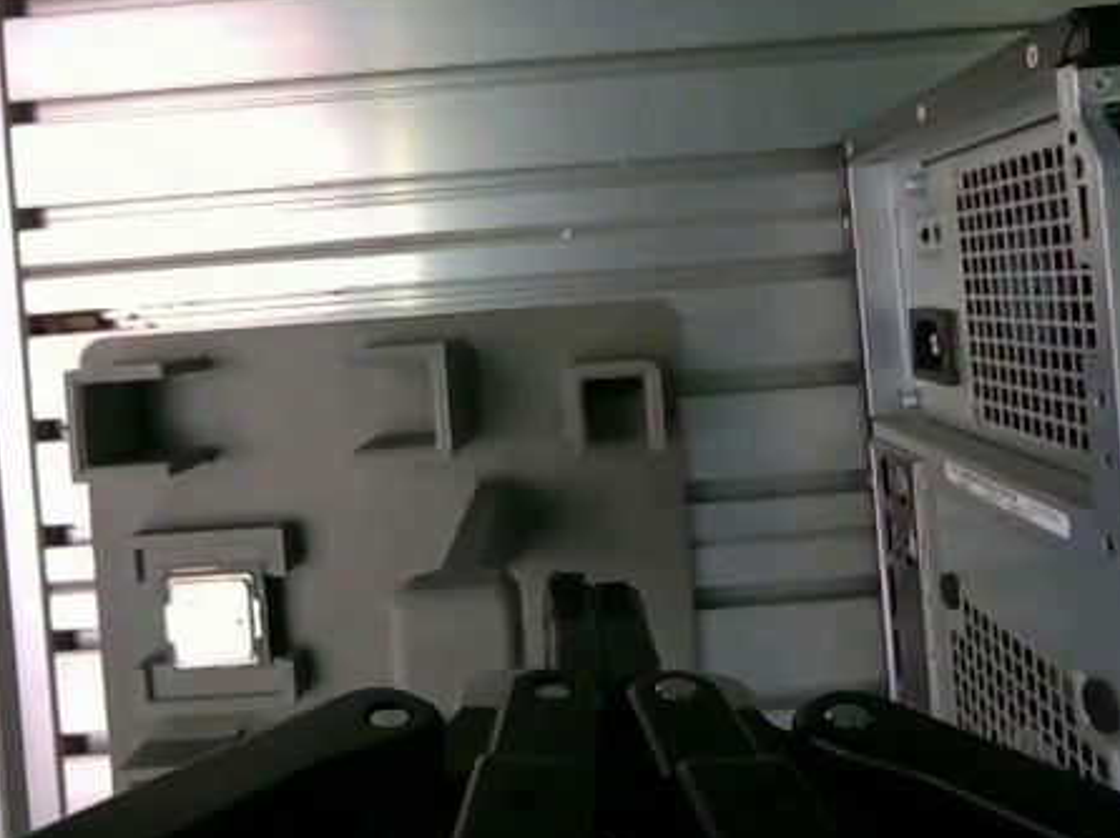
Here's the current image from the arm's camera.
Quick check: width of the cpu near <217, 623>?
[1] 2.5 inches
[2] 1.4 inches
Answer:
[2]
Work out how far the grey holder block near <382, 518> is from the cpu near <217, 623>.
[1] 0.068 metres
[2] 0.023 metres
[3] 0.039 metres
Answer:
[1]
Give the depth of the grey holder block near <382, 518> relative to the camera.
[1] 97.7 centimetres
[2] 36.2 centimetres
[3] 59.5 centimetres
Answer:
[2]
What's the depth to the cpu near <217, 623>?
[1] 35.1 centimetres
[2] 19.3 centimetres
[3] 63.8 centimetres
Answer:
[1]
